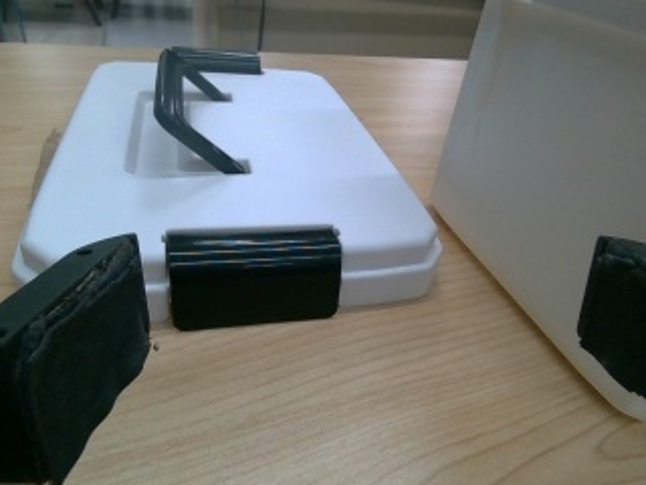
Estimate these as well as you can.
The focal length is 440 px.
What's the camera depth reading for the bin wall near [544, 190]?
18.3 cm

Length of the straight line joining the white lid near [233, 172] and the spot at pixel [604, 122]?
15.5 cm

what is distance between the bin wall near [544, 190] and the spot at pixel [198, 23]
176.8 cm

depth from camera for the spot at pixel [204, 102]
27.8 cm

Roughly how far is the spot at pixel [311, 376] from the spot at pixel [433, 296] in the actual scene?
7.5 cm

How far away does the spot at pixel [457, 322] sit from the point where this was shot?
19.3 cm

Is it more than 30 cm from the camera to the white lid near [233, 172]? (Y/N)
N

